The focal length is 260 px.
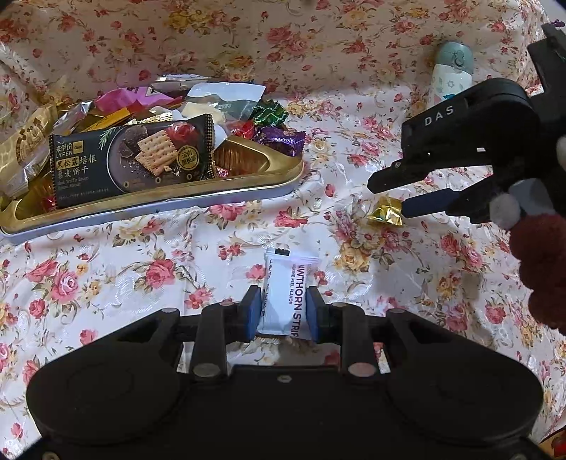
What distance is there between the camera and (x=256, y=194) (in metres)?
0.205

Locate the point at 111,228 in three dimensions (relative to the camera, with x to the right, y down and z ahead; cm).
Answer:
(-13.4, -0.2, 17.1)

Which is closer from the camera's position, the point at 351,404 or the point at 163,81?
the point at 351,404

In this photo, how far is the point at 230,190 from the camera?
0.641 ft

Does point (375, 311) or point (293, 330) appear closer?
point (293, 330)

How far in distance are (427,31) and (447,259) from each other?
0.314m

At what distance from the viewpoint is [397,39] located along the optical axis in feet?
0.906

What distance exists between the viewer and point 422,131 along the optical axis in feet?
0.426

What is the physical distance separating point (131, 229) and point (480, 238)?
0.354m

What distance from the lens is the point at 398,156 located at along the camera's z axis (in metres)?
0.320

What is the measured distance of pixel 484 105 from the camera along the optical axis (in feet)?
0.297

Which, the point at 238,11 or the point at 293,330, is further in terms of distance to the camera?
the point at 238,11

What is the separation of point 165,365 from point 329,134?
0.325m

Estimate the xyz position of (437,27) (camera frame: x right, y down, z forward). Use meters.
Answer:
(0.214, -0.286, 0.240)

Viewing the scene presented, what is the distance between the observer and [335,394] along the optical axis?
53mm

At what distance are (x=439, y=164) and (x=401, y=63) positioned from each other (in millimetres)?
294

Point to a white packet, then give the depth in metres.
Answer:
[283, 293], 0.151 metres

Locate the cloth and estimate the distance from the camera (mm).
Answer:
(106, 276), 157 mm

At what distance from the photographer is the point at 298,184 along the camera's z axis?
0.226 m
